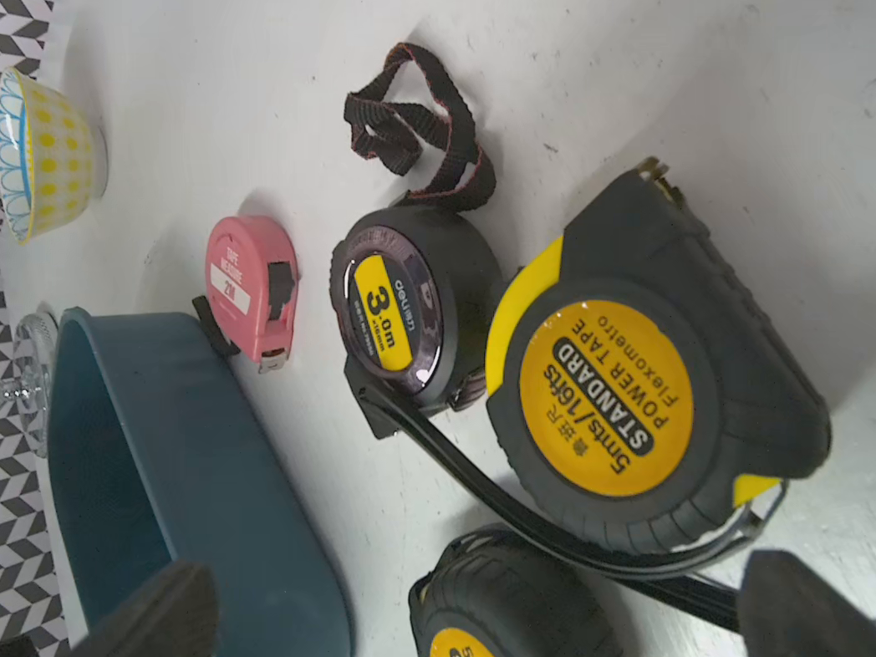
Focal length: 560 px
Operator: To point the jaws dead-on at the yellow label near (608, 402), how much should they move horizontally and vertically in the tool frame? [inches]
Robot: Right 1.3 inches, then up 0.2 inches.
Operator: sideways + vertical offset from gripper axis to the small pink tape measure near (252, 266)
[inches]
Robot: Left 3.4 inches, then down 1.2 inches.
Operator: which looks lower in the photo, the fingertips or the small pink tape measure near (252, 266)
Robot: The fingertips.
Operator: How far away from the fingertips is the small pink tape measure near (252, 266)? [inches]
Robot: ~7.2 inches.
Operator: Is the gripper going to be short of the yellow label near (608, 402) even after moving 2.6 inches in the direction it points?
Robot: Nope.
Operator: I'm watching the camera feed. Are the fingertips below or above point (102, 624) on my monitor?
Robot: Above.
